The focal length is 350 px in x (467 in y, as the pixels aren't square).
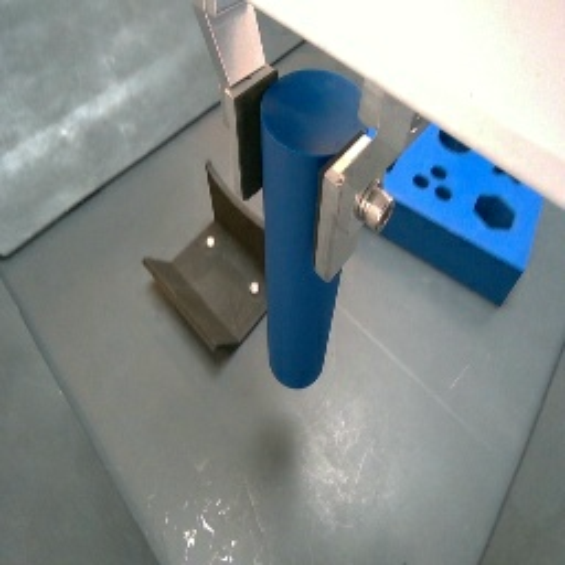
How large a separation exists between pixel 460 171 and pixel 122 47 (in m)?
0.47

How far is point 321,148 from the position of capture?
11.3 centimetres

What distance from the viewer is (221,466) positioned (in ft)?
1.02

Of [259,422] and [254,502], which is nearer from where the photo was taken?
[254,502]

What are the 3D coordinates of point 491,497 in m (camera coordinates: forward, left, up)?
(0.295, -0.186, -0.140)

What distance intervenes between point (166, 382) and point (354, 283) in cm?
22.1

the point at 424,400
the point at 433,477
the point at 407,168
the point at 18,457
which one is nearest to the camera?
the point at 18,457

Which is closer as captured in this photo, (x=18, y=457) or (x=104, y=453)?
(x=18, y=457)

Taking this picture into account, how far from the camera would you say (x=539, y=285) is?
39.0 cm

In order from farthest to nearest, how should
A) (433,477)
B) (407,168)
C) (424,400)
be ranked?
1. (407,168)
2. (424,400)
3. (433,477)

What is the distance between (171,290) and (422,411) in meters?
0.27

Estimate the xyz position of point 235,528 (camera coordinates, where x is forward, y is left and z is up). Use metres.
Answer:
(0.289, 0.035, -0.156)

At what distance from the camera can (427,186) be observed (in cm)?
40.2

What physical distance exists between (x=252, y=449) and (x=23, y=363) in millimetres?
234

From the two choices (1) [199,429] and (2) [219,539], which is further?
(1) [199,429]

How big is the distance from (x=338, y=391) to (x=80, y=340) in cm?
27.9

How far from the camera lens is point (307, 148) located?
0.373 ft

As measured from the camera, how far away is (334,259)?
0.13m

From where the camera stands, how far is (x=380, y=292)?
39.1cm

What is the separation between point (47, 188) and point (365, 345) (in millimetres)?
423

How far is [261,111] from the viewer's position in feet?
0.40

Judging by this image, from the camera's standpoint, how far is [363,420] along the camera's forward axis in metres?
0.33

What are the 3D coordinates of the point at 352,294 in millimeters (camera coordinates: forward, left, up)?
(391, -86, -11)
